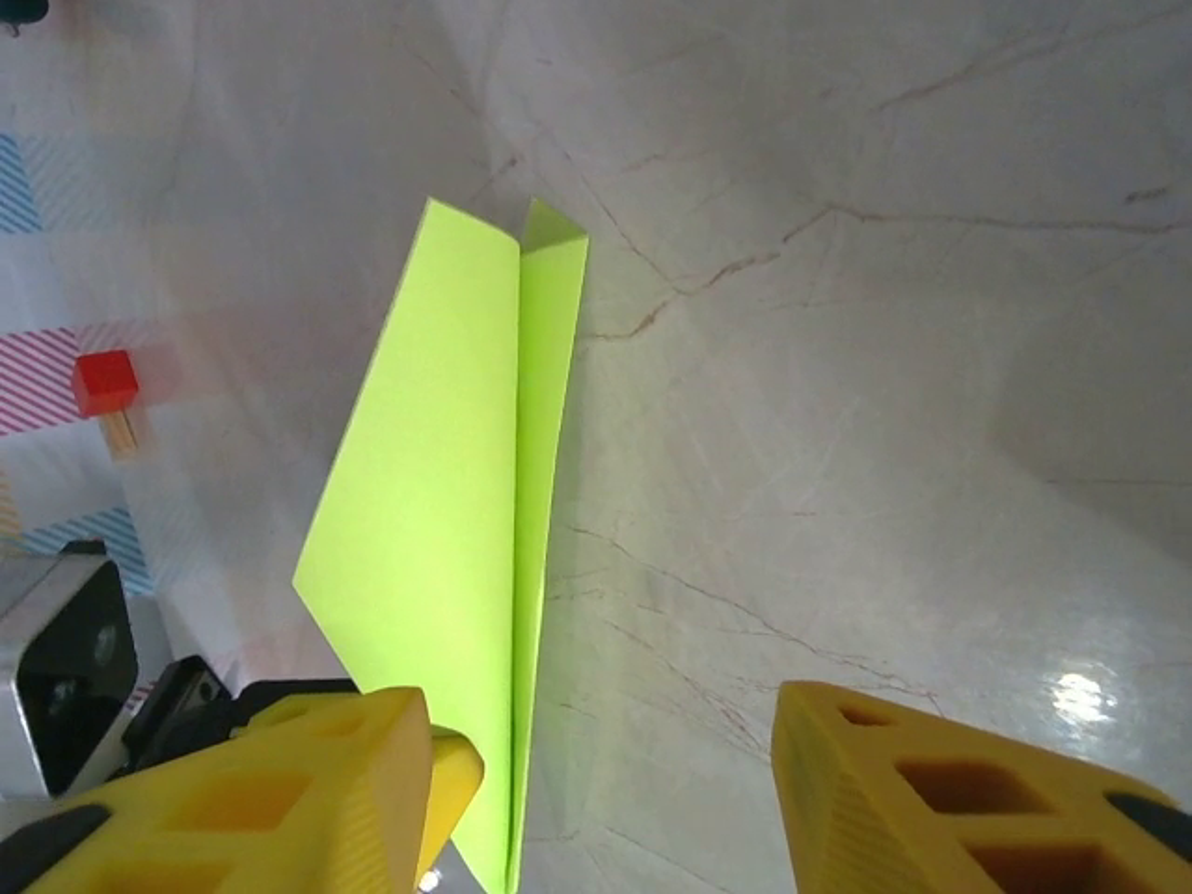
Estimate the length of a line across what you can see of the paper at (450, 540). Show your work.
Real size: about 5.6 cm
Edges: (311, 526), (545, 551)
Size in pixels = sqrt((545 - 311)^2 + (551 - 526)^2) = 235 px
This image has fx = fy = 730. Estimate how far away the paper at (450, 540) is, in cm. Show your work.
Distance from the camera = focal length * real size / size in pixels = 730 * 5.6 / 235 = 17.4 cm
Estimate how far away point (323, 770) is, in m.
0.070
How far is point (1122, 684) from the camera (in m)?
0.107
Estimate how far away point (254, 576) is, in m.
0.411
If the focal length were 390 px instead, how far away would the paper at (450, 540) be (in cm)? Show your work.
Distance from the camera = focal length * real size / size in pixels = 390 * 5.6 / 235 = 9.3 cm
